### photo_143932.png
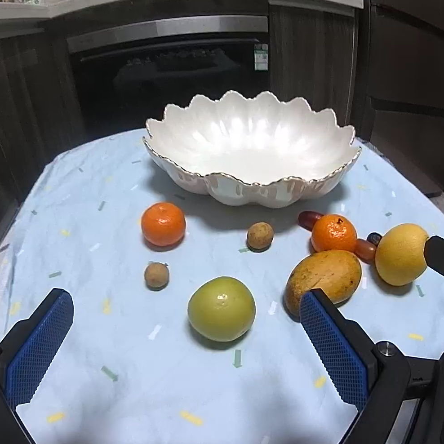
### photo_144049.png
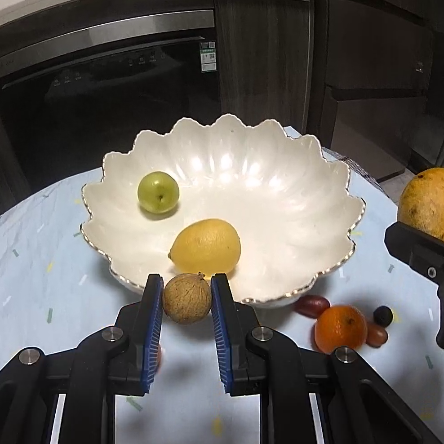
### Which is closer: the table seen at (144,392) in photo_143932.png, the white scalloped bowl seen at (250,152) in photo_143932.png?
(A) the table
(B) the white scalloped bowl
A

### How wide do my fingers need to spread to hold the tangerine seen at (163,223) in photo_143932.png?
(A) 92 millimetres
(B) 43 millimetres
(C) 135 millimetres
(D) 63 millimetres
B

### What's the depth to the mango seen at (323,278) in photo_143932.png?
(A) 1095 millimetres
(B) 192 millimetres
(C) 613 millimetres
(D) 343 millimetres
B

